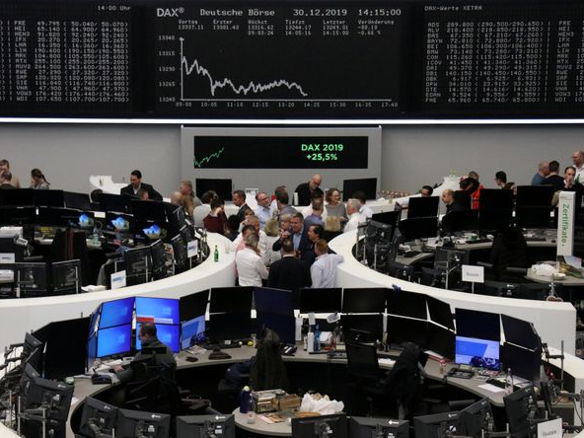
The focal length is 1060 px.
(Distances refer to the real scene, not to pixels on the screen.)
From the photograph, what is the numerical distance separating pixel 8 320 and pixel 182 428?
3.51m

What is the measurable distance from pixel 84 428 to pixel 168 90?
37.1ft

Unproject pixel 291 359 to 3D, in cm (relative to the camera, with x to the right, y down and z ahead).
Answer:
(0, 125, 946)

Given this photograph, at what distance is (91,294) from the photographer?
10.3m

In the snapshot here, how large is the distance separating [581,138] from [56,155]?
896cm

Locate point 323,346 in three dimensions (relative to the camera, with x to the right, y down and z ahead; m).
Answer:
(0.28, 1.17, 9.71)

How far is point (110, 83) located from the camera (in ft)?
58.0

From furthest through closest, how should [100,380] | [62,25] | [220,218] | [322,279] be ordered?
[62,25], [220,218], [322,279], [100,380]

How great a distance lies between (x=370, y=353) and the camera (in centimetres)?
897

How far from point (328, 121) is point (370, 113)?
721 mm

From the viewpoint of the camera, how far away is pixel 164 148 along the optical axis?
18.2 m

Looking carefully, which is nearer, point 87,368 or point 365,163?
point 87,368

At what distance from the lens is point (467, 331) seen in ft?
30.0

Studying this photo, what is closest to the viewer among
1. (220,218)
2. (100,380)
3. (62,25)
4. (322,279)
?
(100,380)

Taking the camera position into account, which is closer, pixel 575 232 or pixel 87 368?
pixel 87 368

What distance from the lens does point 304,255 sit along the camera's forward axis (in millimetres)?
12583

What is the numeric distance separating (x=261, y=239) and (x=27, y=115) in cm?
677

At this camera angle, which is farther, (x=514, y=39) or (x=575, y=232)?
(x=514, y=39)

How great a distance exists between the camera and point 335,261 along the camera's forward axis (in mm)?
11511

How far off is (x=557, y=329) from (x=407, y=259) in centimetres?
410

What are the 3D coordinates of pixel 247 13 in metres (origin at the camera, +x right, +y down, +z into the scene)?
(-0.74, -3.39, 17.49)

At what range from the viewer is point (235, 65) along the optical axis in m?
17.6

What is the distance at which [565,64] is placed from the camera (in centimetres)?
1754
